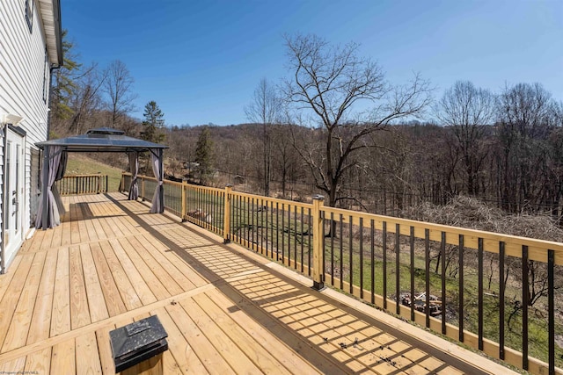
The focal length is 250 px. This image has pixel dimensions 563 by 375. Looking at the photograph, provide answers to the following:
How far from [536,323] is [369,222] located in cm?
660

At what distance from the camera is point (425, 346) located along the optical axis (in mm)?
1930

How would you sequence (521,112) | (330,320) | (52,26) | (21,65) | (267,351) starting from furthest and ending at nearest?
(521,112) > (52,26) > (21,65) > (330,320) > (267,351)

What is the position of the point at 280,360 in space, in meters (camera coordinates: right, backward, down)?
(-0.01, -1.79, 1.22)

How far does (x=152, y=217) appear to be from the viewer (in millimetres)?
6891

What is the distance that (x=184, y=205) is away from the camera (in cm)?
631

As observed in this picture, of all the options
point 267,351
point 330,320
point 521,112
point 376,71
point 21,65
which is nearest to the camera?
point 267,351

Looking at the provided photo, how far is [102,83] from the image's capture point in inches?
1008

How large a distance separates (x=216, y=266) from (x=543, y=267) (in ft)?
27.5

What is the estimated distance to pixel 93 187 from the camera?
13.7 m

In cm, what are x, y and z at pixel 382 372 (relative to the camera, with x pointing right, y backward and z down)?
(66, -168, 122)

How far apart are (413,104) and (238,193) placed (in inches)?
388

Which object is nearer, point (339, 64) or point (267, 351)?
point (267, 351)

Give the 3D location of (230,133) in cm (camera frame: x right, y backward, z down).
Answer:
(-706, -3553, -749)

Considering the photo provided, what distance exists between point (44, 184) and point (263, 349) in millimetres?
6649

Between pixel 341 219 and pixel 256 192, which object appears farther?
pixel 256 192

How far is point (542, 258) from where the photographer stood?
1.50 metres

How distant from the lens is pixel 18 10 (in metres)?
4.11

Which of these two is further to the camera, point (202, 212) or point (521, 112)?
point (521, 112)

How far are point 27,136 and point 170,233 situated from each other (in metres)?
3.59

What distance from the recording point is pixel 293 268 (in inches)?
127

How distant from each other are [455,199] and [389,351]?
31.9 feet

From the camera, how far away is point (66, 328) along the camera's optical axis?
83.3 inches
